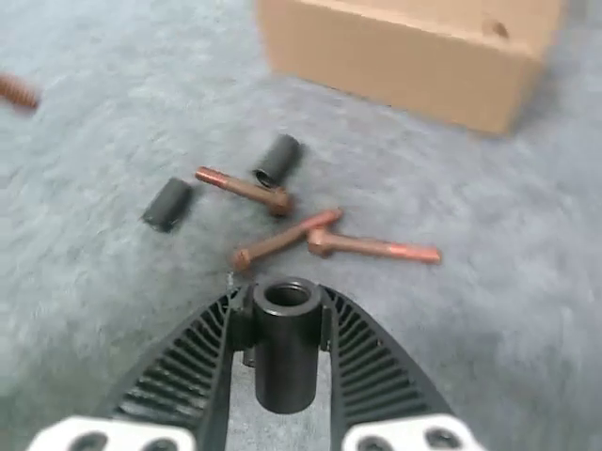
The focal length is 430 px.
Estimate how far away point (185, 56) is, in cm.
36.6
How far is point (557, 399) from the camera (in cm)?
20.4
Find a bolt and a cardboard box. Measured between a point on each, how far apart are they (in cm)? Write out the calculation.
Bolt: at (278, 202), depth: about 26.0 cm
Cardboard box: at (458, 61), depth: about 24.7 cm
Difference in the image plane: about 13.2 cm
Depth difference = 26.0 - 24.7 = 1.3 cm
Total distance = sqrt(difference in the image plane^2 + depth difference^2) = sqrt(13.2^2 + 1.3^2) = 13.3 cm
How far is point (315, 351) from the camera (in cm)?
12.5
